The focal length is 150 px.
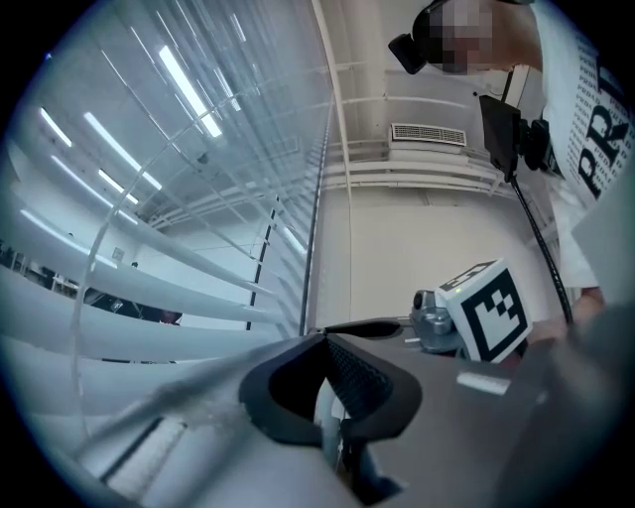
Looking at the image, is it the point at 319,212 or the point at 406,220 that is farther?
the point at 406,220

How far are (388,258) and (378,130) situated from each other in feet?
4.99

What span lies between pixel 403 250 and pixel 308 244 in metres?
1.53

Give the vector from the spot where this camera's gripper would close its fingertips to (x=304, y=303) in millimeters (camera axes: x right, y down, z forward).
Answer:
(-25, -2, 45)

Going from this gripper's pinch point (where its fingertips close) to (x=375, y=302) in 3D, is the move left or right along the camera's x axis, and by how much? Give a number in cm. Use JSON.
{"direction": "right", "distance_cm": 49.5}

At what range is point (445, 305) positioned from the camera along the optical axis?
4.17 inches

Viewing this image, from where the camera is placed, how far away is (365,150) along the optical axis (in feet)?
4.79

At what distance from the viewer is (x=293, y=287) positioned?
16.2 cm

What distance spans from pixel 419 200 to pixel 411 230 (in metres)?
0.53

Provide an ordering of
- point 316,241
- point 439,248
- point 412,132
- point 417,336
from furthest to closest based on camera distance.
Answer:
1. point 439,248
2. point 412,132
3. point 316,241
4. point 417,336

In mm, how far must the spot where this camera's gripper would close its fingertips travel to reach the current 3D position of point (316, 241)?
107

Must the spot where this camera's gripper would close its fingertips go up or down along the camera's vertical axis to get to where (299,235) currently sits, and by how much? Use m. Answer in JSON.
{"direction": "up", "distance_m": 0.078}

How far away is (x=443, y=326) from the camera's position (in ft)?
0.29

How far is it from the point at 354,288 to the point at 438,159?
65.44 inches

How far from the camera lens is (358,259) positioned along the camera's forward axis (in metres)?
1.44

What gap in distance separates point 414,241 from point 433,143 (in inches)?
42.40

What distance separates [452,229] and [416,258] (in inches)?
29.13

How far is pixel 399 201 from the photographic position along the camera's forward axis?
1688 millimetres

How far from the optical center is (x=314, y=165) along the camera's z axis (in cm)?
23.3

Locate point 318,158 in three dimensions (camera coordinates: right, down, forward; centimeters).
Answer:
(-0.2, -17.7, 24.3)

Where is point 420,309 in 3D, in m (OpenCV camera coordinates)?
(0.101, 0.054, 0.130)

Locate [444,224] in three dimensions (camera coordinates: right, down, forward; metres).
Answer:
(1.535, -0.381, 1.511)

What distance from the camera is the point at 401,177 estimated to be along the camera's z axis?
4.356 feet

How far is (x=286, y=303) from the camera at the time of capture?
0.510 feet

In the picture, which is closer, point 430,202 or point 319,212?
point 319,212

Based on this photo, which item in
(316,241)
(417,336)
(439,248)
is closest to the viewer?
(417,336)
